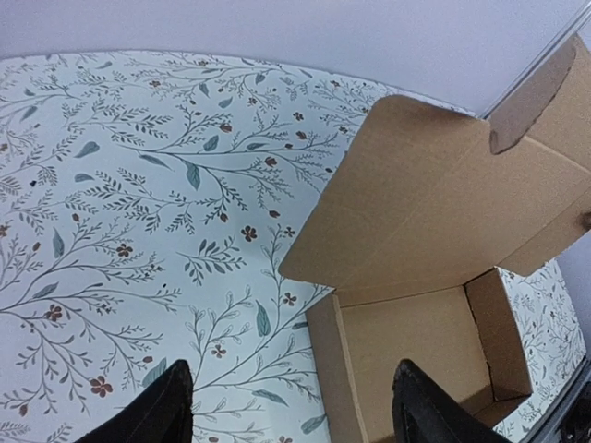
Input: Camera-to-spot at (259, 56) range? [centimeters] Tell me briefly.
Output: About 49.0 cm from the camera.
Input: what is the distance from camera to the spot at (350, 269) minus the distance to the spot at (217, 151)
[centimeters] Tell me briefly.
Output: Around -12.3 cm, I think.
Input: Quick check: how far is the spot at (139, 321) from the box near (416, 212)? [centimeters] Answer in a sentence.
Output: I'd say 23.7 cm.
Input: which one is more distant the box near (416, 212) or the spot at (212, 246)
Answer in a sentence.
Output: I think the spot at (212, 246).
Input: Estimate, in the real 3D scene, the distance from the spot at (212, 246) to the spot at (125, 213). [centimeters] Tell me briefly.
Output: roughly 9.6 cm
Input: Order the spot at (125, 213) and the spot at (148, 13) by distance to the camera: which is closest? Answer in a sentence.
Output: Pretty sure it's the spot at (125, 213).
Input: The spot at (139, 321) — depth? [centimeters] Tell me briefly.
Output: About 24.2 cm from the camera.
